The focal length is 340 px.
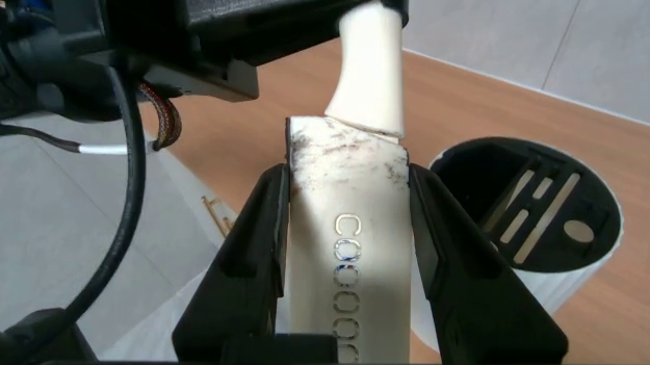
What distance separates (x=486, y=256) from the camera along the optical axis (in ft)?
0.29

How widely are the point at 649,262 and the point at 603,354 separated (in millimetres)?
155

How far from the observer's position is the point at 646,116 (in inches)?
23.41

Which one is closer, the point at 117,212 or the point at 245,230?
the point at 245,230

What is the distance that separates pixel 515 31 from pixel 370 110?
697mm

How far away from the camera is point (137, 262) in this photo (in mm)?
1103

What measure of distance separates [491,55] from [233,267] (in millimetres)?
796

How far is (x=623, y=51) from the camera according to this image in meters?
0.56

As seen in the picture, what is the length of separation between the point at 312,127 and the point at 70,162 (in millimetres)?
954

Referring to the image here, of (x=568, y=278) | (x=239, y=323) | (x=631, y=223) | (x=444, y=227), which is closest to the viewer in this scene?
(x=239, y=323)

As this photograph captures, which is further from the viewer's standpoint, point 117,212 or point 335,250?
point 117,212

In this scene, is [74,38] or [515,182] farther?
[515,182]

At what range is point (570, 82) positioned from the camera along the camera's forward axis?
648 millimetres

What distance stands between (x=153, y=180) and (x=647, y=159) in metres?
1.14

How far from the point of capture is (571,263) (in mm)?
242

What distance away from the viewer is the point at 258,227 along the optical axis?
101 mm

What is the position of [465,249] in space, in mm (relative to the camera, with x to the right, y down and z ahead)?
(39, 18, 94)

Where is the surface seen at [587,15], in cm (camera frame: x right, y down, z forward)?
(44.0, -28.1, 57.0)

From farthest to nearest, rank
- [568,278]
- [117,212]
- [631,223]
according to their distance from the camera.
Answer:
1. [117,212]
2. [631,223]
3. [568,278]

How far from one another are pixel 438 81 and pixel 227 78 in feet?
2.29

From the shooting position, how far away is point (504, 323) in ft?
0.23

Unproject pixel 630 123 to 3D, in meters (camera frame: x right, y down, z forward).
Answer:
(0.554, -0.108, 0.616)

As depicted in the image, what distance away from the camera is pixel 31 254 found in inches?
34.08
